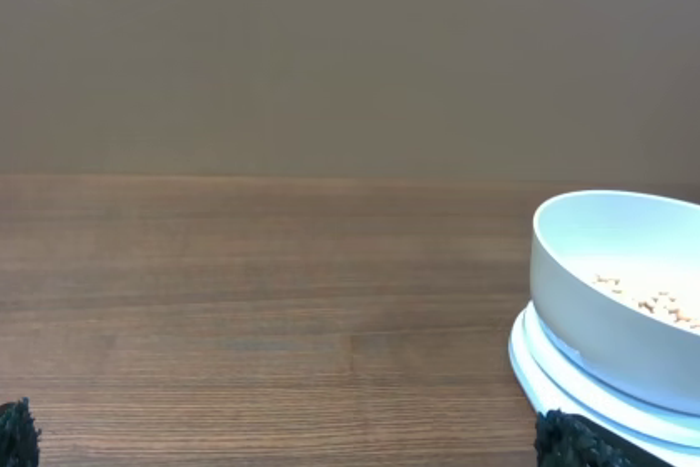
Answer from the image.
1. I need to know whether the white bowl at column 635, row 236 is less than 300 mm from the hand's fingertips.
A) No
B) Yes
A
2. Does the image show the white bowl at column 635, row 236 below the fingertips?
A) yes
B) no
B
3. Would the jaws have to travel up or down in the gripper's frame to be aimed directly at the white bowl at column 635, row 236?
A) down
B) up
A
